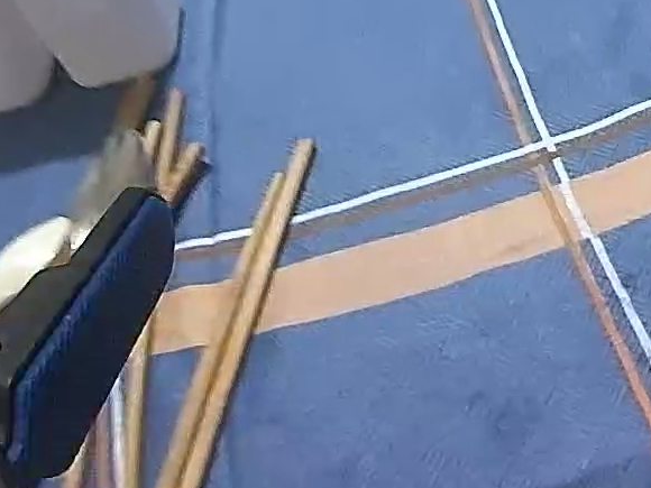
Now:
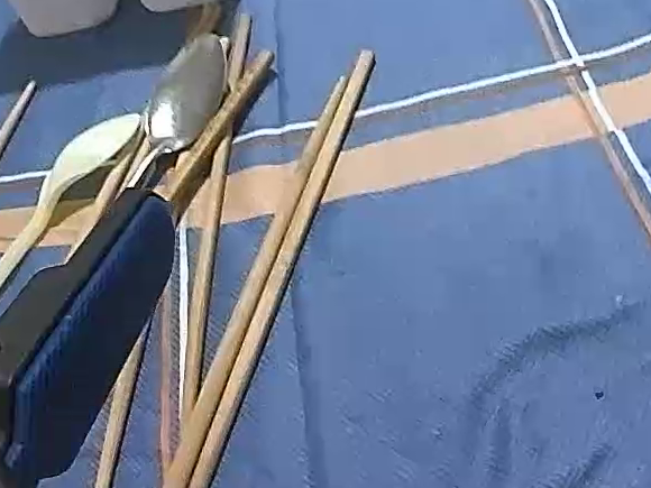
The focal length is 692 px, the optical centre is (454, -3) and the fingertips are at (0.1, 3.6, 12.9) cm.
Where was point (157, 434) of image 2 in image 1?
out of view
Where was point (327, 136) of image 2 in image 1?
[261, 249]
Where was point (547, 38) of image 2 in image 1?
[513, 114]
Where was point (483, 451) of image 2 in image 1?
out of view
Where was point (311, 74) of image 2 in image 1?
[248, 166]
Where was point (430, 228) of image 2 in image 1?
[374, 368]
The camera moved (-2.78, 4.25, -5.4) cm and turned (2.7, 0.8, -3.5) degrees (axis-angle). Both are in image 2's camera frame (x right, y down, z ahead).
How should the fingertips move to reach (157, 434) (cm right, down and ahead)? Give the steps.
In image 1: out of view, so can't triangulate
Depth ≈ 18.4 cm
Right of the camera ≈ -10.1 cm
Down from the camera ≈ 14.8 cm
From the fingertips = (right, down, depth) − fingertips = (-10.1, 14.8, 18.4) − (0.1, 3.6, 12.9) = (-10.2, 11.2, 5.5) cm
Would closing now pinch that exact spot? no
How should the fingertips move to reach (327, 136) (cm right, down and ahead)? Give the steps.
In image 1: (261, 249)
Lens distortion: too large to triangulate
Depth ≈ 28.9 cm
Right of the camera = (x − centre x) × depth / focal length = (327 − 454) × 28.9 / 692 = -5.3 cm
Down from the camera = (y − centre y) × depth / focal length = (136 − (-3)) × 28.9 / 692 = 5.8 cm
From the fingertips = (right, down, depth) − fingertips = (-5.3, 5.8, 28.9) − (0.1, 3.6, 12.9) = (-5.4, 2.2, 16.0) cm
Would closing now pinch that exact spot? no
